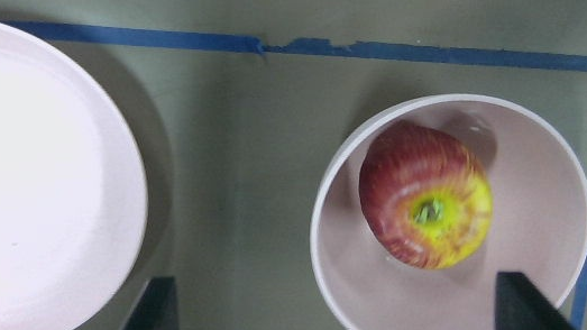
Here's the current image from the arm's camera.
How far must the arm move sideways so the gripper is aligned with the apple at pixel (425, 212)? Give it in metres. 0.058 to the right
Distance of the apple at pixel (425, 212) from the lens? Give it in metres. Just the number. 0.274
